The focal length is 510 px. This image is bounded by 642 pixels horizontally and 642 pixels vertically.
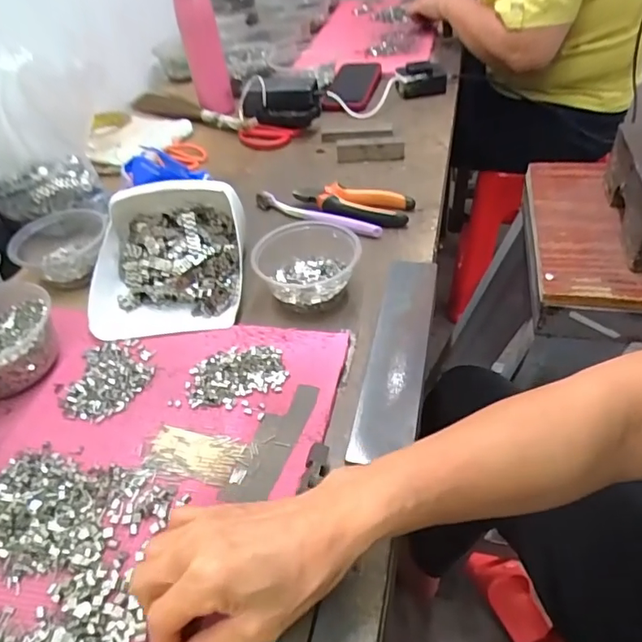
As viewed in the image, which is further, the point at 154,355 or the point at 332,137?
the point at 332,137

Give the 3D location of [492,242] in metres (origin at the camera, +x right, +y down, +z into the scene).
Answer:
(0.452, -0.207, 1.350)

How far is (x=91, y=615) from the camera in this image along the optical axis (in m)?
0.314

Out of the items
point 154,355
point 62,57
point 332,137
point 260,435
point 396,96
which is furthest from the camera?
point 62,57

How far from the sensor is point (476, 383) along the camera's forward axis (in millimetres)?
637

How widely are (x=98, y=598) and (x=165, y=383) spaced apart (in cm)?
17.6

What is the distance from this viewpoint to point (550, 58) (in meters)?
0.981

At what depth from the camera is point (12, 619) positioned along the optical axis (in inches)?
12.59

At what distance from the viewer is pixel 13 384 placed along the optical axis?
0.441 m

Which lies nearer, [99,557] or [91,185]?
[99,557]

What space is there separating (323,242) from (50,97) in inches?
16.26

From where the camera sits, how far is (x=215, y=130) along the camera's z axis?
85.9 centimetres

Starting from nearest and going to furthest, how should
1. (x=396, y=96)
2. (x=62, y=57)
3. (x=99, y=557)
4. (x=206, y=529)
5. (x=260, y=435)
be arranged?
(x=206, y=529) < (x=99, y=557) < (x=260, y=435) < (x=396, y=96) < (x=62, y=57)

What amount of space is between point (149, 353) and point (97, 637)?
0.779 feet

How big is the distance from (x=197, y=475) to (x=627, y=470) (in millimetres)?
299

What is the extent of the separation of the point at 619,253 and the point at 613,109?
26.32 inches

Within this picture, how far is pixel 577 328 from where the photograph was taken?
0.573 metres

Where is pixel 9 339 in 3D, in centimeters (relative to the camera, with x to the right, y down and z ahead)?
(-29.4, 1.7, 48.1)

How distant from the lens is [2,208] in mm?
631

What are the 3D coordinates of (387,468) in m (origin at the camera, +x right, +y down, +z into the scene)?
(0.040, 0.090, 0.312)

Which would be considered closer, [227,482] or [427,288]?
[227,482]

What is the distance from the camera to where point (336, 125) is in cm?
81.8

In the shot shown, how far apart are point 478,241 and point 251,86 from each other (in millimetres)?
753
